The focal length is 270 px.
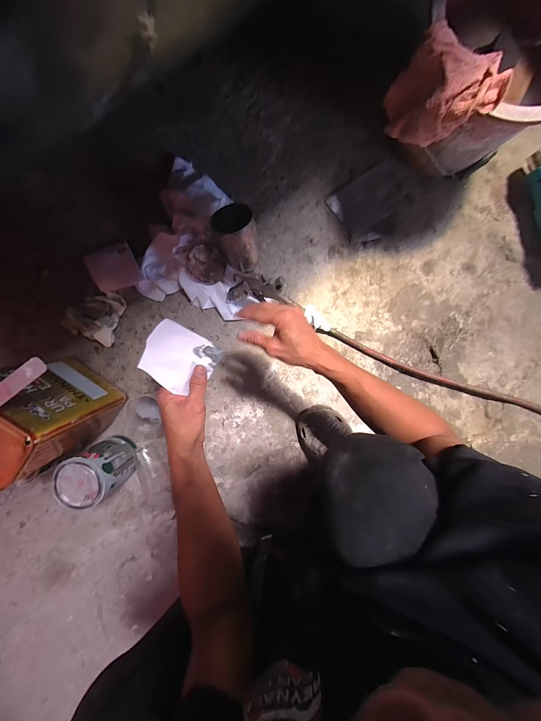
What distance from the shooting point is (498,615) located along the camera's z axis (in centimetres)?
15.4

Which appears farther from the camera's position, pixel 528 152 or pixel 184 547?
pixel 528 152

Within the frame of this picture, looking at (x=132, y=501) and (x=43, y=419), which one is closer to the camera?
(x=43, y=419)

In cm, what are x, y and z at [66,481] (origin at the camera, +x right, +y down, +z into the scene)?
(-39.6, 23.5, 51.8)

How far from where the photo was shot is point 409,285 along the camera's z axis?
0.606m

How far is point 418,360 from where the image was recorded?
636mm

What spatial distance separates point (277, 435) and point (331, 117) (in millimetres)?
692

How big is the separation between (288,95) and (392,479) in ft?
2.373

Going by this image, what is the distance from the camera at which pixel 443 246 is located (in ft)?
1.927

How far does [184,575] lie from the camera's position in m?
0.338

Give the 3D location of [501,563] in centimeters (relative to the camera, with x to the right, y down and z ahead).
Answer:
(14.5, 12.8, 16.7)

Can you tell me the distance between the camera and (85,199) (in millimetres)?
579

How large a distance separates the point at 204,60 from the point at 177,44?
0.055 metres

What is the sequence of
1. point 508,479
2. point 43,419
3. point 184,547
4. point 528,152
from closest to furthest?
point 508,479 → point 184,547 → point 43,419 → point 528,152

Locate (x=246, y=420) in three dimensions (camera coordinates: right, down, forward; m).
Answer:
(-0.058, 0.143, 0.628)

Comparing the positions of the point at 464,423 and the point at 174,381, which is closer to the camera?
the point at 174,381

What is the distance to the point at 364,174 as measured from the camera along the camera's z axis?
564 mm

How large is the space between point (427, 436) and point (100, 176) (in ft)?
2.564

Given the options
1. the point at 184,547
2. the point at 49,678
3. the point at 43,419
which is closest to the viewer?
the point at 184,547

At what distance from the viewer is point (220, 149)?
0.558m

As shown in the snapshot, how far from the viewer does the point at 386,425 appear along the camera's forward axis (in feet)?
1.272

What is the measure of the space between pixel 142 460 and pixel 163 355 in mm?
352

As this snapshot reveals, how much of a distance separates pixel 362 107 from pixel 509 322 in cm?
55.4
